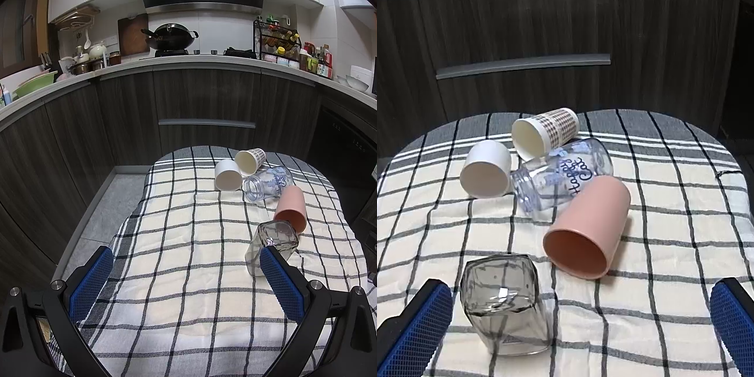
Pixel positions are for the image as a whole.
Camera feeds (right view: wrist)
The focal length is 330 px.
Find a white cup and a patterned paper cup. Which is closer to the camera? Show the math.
White cup: at (486, 168), depth ~ 41.5 cm
Patterned paper cup: at (547, 130), depth ~ 46.9 cm
Compare the depths: 41.5 < 46.9
Closer to the camera: white cup
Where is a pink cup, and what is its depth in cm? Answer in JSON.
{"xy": [590, 227], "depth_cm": 31.7}
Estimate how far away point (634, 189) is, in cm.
45.3
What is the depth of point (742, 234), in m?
0.381
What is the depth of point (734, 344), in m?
0.086
